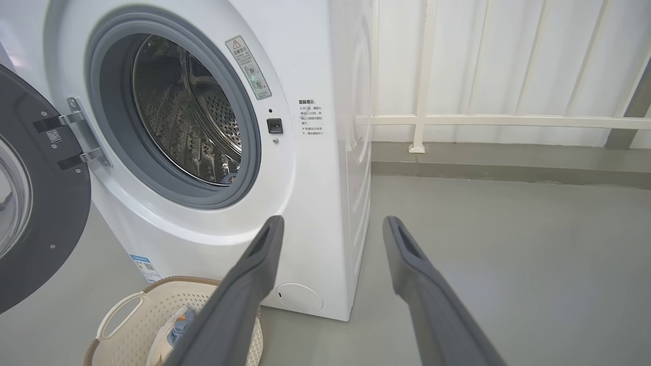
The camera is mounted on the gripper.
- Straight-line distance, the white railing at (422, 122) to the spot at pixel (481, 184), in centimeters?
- About 35.7 centimeters, straight-line.
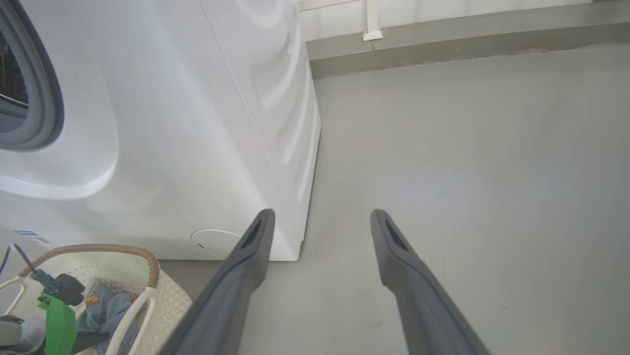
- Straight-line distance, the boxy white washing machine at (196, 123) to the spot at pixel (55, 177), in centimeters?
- About 28.7 centimeters, straight-line.
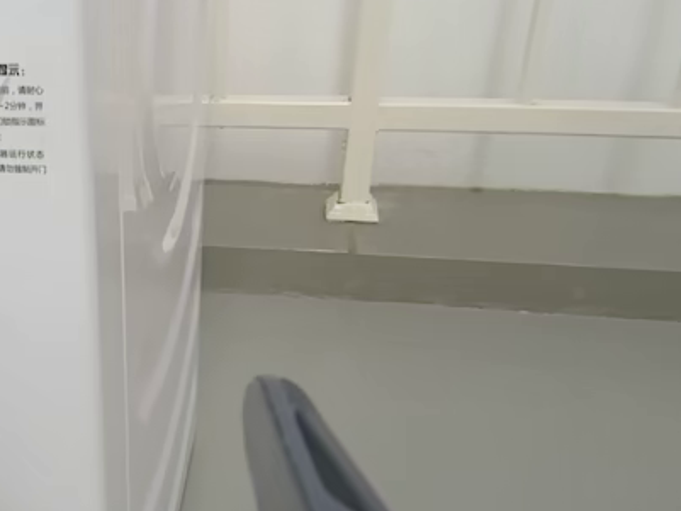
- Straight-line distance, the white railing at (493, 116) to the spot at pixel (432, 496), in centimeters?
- About 53.1 centimeters, straight-line.
